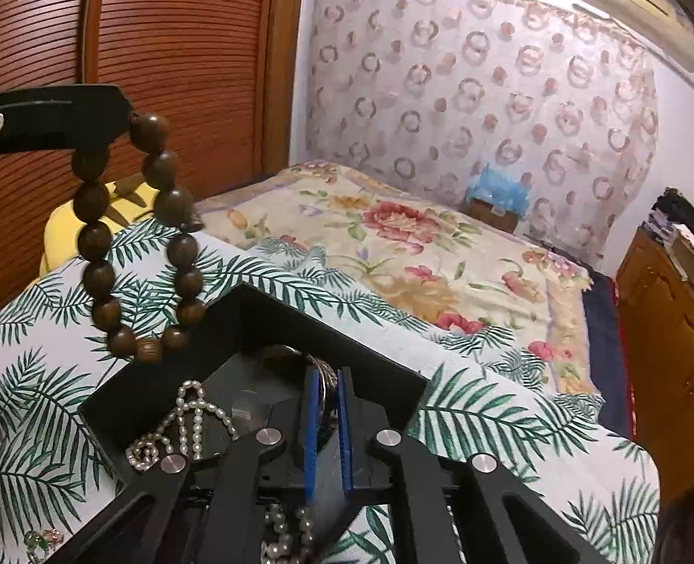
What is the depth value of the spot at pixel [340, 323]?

24.0 cm

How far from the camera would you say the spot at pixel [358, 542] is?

11.7 cm

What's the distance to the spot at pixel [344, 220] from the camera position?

101.9 cm

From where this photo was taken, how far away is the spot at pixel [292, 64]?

168.2 cm

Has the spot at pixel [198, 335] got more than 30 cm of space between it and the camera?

No

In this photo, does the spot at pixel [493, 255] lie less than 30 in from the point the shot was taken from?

No

